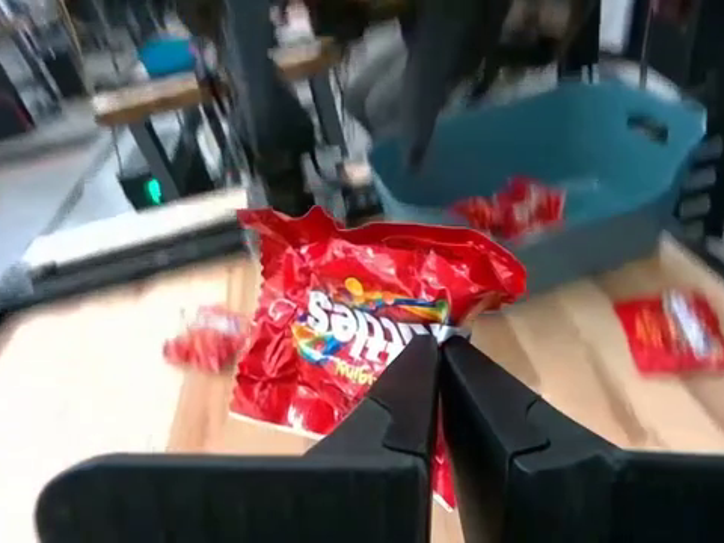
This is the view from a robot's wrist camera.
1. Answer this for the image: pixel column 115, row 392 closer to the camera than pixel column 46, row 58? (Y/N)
Y
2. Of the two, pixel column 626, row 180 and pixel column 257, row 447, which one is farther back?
pixel column 626, row 180
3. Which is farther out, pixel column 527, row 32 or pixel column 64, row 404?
pixel column 64, row 404
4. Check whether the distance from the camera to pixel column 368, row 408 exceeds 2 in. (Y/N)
Y
